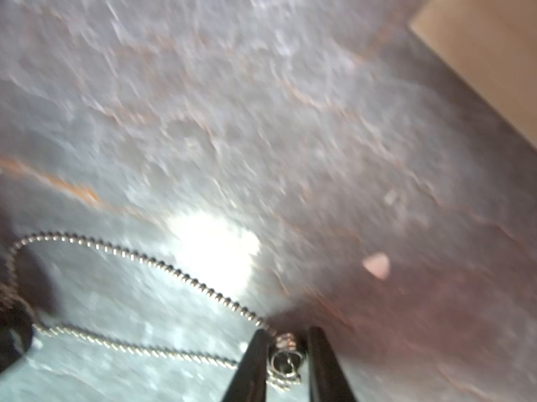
How far is the clasp located at column 285, row 358 laterally from where the fingertips are? Use a full sentence.
The TCP must translate sideways to align with the clasp located at column 285, row 358, by 1 mm to the left.
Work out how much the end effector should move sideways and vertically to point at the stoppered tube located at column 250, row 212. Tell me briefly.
This photo doesn't show any stoppered tube.
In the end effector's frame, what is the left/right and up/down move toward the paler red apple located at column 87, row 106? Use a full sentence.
This image doesn't seem to have a paler red apple in it.
